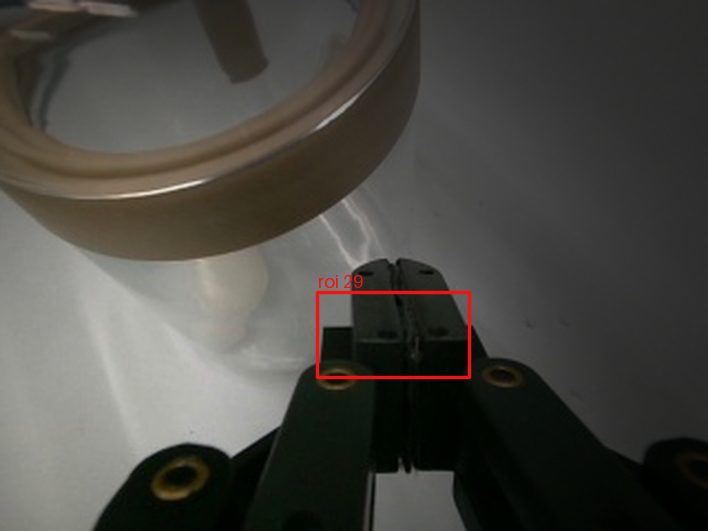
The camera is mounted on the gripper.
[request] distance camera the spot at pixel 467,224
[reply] approximately 0.16 meters
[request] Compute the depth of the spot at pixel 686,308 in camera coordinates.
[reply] approximately 0.14 meters
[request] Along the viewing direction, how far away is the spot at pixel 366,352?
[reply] approximately 0.08 meters
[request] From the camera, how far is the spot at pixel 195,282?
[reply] approximately 0.15 meters
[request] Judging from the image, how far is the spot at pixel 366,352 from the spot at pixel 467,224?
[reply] approximately 0.10 meters
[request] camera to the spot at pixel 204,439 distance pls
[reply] approximately 0.14 meters
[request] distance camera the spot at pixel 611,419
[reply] approximately 0.13 meters
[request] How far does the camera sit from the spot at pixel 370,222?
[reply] approximately 0.16 meters
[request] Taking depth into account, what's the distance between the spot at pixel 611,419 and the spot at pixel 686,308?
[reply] approximately 0.04 meters
